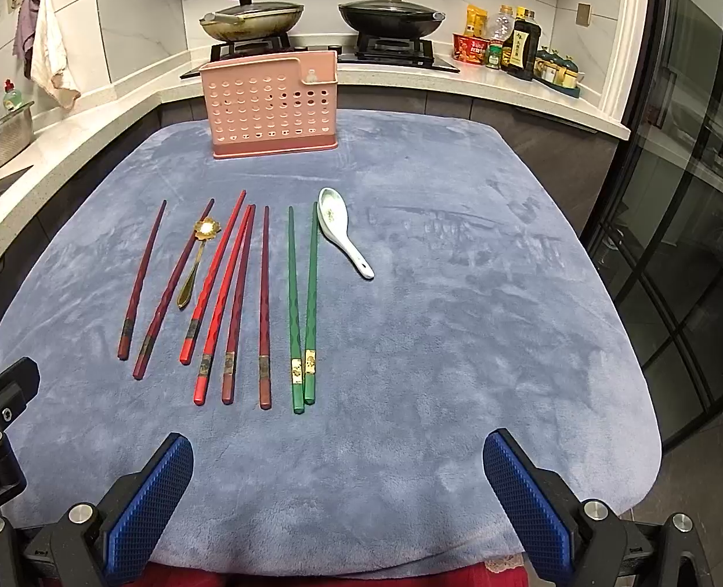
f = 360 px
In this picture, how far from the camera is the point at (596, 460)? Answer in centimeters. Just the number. 20
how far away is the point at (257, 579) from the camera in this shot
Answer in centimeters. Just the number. 16
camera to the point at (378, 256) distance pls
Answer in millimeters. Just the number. 335
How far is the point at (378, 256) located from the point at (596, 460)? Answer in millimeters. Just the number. 257
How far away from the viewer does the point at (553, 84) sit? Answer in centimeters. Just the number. 97
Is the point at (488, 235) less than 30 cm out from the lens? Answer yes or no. No.
